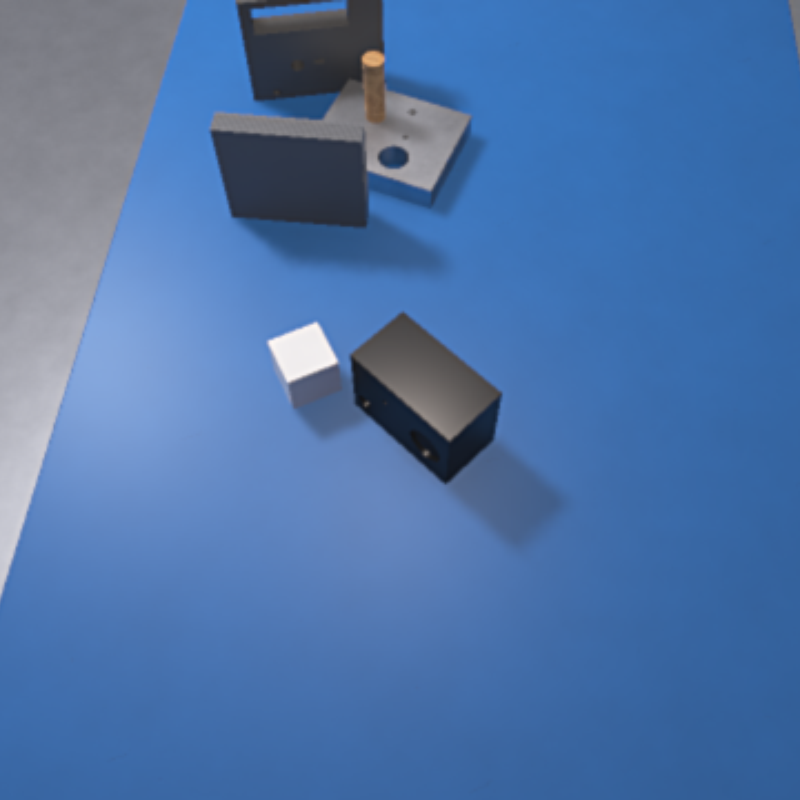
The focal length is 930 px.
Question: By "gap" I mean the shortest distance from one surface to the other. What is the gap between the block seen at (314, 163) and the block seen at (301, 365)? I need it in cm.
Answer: 14.2 cm

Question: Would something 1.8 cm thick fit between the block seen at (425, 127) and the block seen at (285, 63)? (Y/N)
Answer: N

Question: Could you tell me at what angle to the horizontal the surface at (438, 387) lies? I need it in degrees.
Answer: 0°

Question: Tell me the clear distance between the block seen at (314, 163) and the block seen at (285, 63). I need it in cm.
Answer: 13.4 cm

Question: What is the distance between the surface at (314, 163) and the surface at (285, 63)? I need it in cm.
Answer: 17.9 cm

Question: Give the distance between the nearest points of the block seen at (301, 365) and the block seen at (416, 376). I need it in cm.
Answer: 1.7 cm

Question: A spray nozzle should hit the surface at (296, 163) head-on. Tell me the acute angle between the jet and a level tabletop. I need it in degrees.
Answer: 0°

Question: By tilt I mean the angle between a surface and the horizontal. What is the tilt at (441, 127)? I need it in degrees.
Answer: 0°

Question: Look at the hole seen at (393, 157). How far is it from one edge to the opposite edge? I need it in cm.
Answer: 3.1 cm

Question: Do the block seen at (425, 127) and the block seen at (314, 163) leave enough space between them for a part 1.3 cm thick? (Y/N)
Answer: Y

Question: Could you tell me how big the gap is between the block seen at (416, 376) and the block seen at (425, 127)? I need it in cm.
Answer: 17.8 cm

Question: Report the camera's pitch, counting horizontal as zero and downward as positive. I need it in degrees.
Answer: 60°

